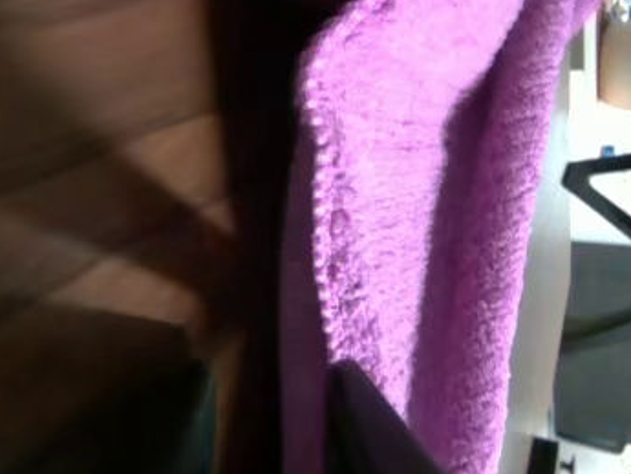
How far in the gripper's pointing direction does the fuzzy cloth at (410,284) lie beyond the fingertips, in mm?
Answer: The fuzzy cloth at (410,284) is 77 millimetres ahead.
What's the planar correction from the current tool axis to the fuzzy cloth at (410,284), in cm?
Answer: Shift 4.6 centimetres right and 3.6 centimetres down.
